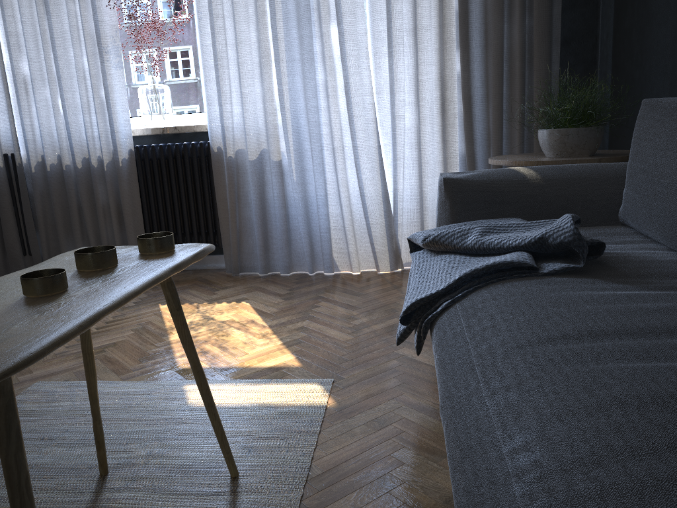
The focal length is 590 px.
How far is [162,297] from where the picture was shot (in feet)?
9.61

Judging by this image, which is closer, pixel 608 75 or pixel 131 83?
pixel 608 75

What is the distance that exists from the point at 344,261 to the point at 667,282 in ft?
6.85

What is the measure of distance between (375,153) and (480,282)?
1826mm

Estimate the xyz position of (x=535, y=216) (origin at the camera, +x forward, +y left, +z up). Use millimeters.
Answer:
(1894, -638, 151)

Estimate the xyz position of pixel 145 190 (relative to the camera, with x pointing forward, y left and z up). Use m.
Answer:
(3.34, 1.10, 0.41)

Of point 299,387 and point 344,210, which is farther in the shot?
point 344,210

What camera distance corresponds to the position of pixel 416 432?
4.89 feet

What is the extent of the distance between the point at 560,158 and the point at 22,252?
300 cm

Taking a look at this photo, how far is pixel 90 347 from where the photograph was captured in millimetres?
1241

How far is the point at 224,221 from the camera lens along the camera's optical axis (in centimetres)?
327

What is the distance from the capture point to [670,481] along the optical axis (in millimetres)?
564

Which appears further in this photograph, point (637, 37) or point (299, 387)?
point (637, 37)

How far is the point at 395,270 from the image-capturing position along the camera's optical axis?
3165 millimetres

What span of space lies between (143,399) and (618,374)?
55.2 inches

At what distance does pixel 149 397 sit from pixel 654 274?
4.63 feet

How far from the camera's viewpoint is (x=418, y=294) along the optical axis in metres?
1.47

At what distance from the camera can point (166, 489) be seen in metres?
1.31

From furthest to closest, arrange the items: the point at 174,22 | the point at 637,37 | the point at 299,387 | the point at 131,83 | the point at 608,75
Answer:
the point at 131,83 → the point at 174,22 → the point at 608,75 → the point at 637,37 → the point at 299,387

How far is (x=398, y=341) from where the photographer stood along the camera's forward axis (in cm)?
151

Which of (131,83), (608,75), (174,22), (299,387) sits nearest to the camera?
(299,387)

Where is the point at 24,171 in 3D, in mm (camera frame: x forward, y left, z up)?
(3330, 1782, 521)

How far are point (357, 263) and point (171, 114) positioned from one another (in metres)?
1.39
